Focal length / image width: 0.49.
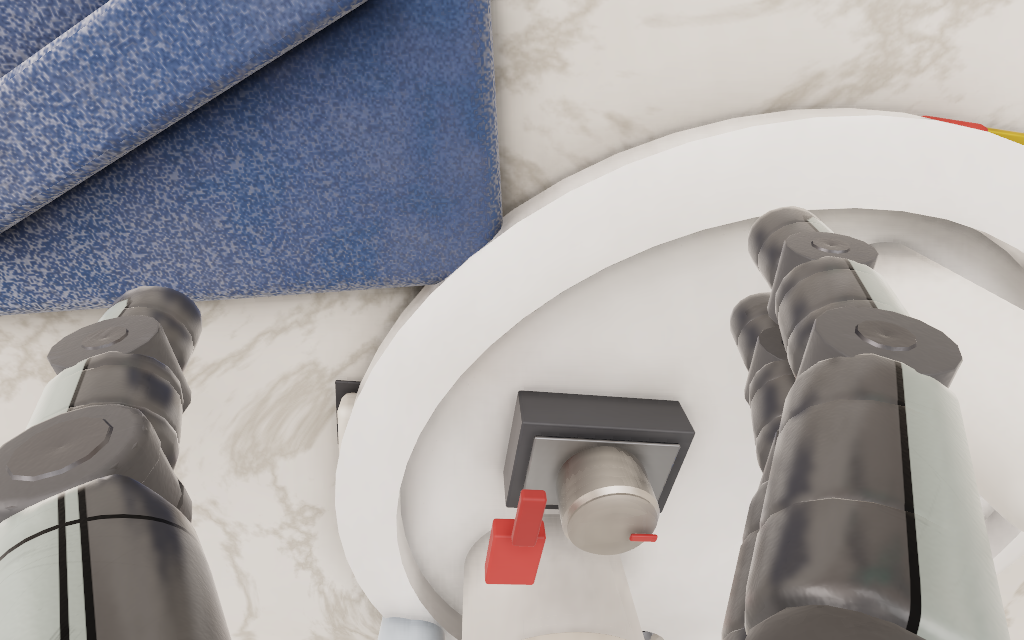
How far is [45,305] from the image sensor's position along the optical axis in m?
0.315

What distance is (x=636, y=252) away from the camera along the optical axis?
1.019 feet

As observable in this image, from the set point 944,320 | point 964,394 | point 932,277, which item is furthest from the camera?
point 932,277

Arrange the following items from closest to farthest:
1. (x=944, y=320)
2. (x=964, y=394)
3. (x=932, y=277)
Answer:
(x=964, y=394) < (x=944, y=320) < (x=932, y=277)

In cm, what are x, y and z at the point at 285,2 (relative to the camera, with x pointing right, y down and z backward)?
(-9.9, -13.8, -22.5)

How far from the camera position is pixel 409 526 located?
465mm

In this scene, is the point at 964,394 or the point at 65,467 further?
the point at 964,394

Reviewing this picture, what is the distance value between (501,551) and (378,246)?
19.8 cm

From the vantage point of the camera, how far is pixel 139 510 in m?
0.065

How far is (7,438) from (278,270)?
0.956 feet

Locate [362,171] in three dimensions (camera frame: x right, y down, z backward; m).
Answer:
(-0.083, -0.082, -0.286)

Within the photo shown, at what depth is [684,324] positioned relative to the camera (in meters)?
0.373

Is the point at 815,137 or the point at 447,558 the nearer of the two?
the point at 815,137

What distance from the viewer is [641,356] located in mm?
385

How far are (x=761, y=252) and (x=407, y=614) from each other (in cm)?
49.8

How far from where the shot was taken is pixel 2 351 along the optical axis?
0.361 m

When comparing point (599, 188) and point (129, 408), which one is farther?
point (599, 188)

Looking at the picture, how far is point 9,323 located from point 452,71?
347 mm

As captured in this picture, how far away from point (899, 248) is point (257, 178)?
400mm

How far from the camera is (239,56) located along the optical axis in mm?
235

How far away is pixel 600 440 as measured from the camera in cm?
37.3

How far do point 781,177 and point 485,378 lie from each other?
0.232m

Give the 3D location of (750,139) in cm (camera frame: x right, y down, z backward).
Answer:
(13.3, -10.1, -28.9)
